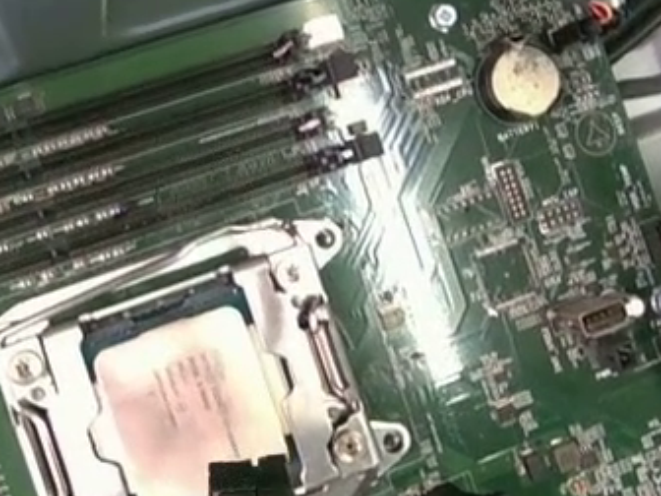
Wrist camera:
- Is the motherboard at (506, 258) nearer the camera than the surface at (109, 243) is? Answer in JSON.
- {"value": false}
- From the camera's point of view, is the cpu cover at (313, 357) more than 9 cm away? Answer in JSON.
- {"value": true}
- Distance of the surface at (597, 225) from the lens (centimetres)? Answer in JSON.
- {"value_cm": 23.1}
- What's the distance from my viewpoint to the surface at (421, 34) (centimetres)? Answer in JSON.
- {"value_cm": 21.6}
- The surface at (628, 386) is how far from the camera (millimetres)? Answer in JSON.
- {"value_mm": 234}
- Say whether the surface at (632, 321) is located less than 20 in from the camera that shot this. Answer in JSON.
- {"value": true}
